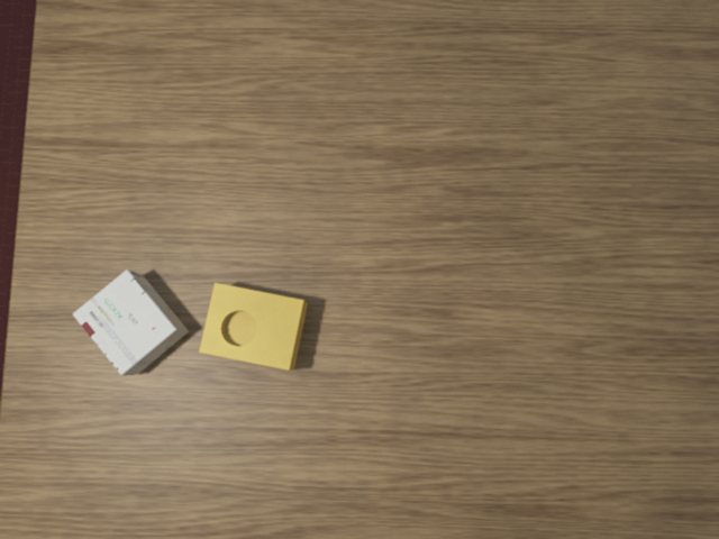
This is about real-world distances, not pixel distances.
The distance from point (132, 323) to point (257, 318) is 10.1 centimetres.
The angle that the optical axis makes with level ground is 82°.
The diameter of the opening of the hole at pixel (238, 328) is 2.9 centimetres.
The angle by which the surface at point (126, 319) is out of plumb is 90°.
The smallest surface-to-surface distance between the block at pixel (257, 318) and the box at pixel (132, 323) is 2.1 centimetres.
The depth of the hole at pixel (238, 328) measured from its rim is 1.2 centimetres.
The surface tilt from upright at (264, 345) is 90°.
